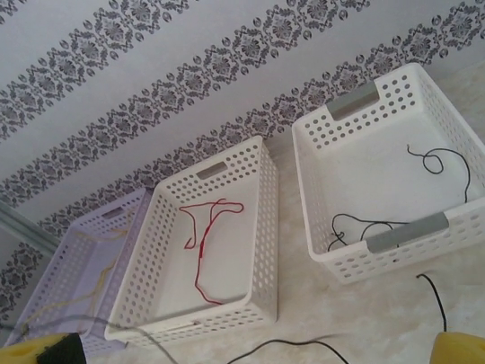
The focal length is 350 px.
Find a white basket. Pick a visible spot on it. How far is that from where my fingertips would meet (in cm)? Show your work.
Where the fingertips would meet: pixel (257, 350), depth: about 9.3 cm
White basket: pixel (357, 172), depth: about 55.6 cm
Forward = object depth - fingertip depth = 55.6 - 9.3 = 46.3 cm
Right of the fingertips: about 16.1 cm
Down from the fingertips: about -10.6 cm
Distance = sqrt(forward^2 + right^2 + down^2) = sqrt(46.3^2 + 16.1^2 + (-10.6)^2) = 50.2 cm
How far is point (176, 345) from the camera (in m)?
0.537
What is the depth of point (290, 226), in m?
0.566
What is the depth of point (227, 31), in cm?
56.1
